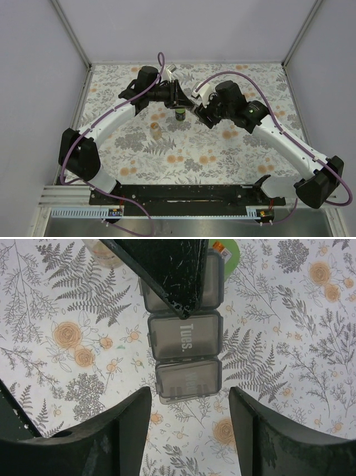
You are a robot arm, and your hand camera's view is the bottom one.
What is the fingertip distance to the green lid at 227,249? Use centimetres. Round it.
Approximately 20 cm
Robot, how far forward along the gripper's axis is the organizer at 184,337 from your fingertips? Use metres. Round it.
Approximately 0.01 m
